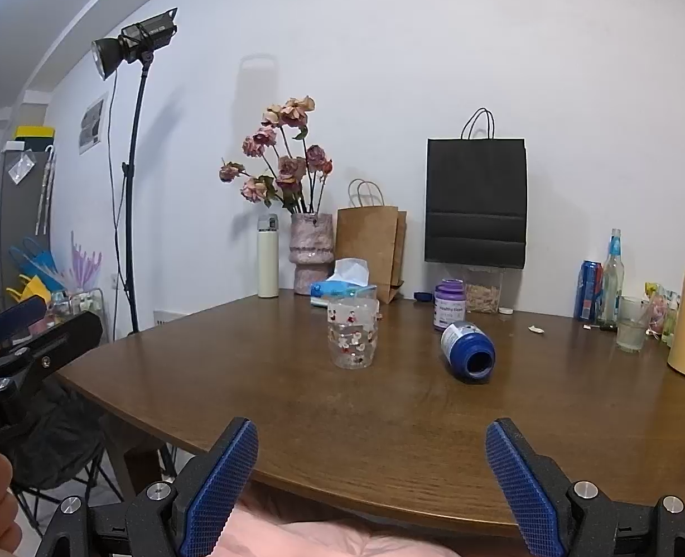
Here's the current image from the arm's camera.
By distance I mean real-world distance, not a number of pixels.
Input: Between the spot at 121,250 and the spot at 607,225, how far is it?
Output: Approx. 203 centimeters.
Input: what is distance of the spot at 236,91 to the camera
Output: Approx. 115 centimeters.
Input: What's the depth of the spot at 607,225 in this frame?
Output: Approx. 74 centimeters.
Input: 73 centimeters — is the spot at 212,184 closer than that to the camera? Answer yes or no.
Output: No.
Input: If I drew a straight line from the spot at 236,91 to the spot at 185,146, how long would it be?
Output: Approx. 32 centimeters.
